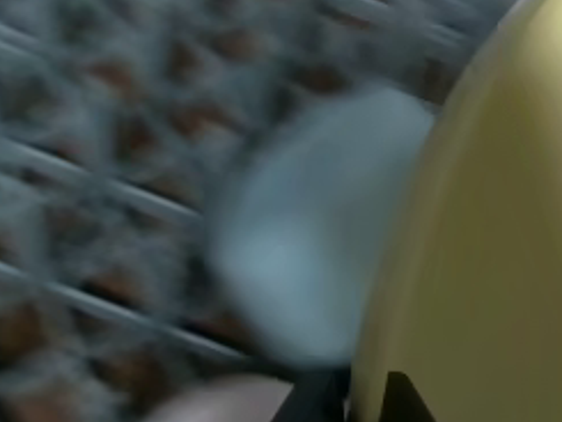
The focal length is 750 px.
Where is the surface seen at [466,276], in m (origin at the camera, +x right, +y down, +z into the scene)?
(0.028, 0.010, 0.110)

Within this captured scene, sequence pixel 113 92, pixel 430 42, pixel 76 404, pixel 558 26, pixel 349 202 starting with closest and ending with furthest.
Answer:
pixel 558 26
pixel 349 202
pixel 76 404
pixel 113 92
pixel 430 42

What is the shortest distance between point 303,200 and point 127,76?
16.2 centimetres

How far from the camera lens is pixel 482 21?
0.437 m

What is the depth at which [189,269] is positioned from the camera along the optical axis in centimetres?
34.6

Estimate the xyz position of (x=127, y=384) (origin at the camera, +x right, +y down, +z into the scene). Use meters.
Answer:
(-0.062, 0.071, 0.322)

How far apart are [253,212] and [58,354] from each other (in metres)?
0.107

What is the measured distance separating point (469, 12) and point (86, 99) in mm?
229

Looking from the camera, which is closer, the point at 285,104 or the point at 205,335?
the point at 205,335

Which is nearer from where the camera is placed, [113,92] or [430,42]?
[113,92]

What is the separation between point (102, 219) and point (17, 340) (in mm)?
62

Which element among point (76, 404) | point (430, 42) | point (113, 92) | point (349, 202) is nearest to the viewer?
point (349, 202)

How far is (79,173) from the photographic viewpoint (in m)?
0.357

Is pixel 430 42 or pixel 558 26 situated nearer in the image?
pixel 558 26

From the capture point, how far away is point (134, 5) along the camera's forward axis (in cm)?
40.5

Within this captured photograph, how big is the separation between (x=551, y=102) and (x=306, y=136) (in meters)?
0.192

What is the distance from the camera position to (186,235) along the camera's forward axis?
35.2 cm

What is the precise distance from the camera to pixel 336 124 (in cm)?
29.6

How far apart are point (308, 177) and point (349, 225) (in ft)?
0.085

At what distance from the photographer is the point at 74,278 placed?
0.336m

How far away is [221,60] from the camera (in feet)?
1.309

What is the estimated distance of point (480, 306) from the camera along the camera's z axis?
111mm

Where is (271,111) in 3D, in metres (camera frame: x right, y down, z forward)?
(-0.004, -0.053, 0.389)
